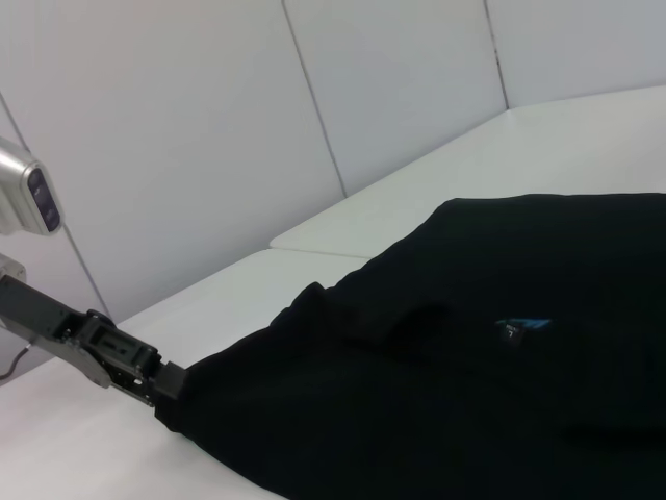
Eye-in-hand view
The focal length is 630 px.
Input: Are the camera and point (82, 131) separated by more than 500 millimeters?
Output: Yes
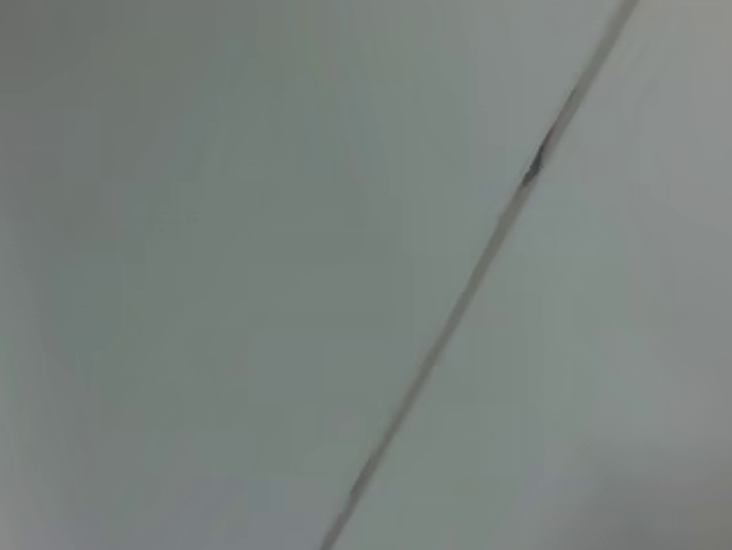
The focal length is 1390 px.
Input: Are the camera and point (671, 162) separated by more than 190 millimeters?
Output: Yes
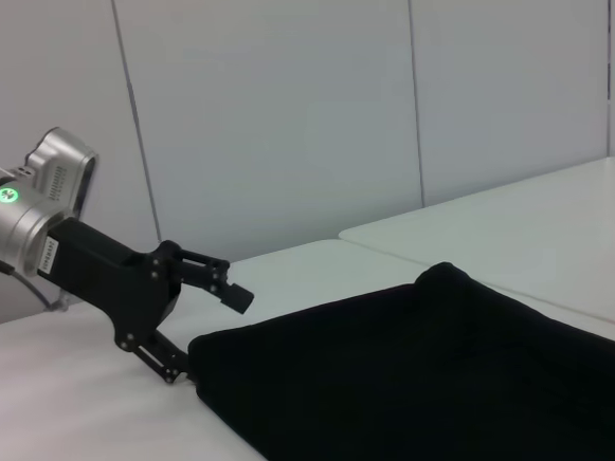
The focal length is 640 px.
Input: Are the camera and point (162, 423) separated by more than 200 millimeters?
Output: Yes
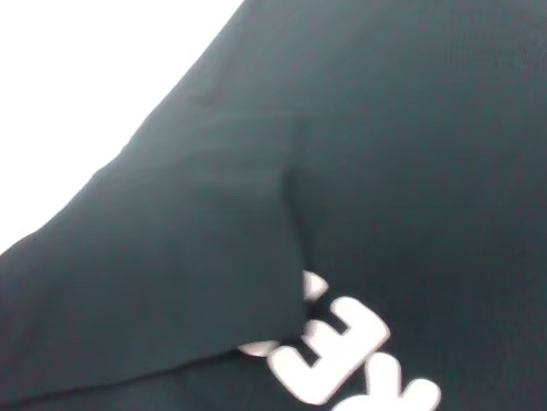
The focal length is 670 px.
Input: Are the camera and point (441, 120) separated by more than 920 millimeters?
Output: No
